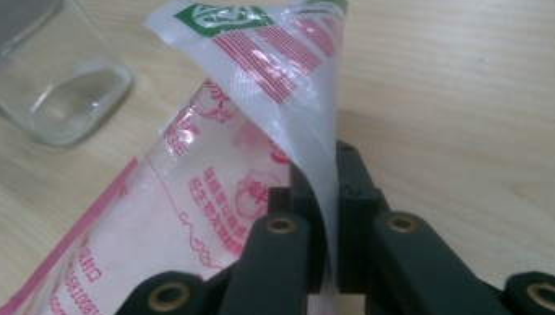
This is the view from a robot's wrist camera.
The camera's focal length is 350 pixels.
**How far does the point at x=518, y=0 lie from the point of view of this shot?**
The z-distance from the camera to the point at x=518, y=0 is 0.193 m.

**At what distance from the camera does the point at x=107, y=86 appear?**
The point at x=107, y=86 sits 0.220 m from the camera.

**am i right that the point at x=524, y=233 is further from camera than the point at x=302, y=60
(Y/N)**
Y

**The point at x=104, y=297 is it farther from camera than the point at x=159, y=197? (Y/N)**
N

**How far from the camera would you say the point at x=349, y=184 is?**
From the viewpoint of this photo, the point at x=349, y=184 is 0.082 m away.

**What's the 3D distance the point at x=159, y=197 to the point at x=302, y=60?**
The actual distance between the point at x=159, y=197 and the point at x=302, y=60 is close to 0.096 m.

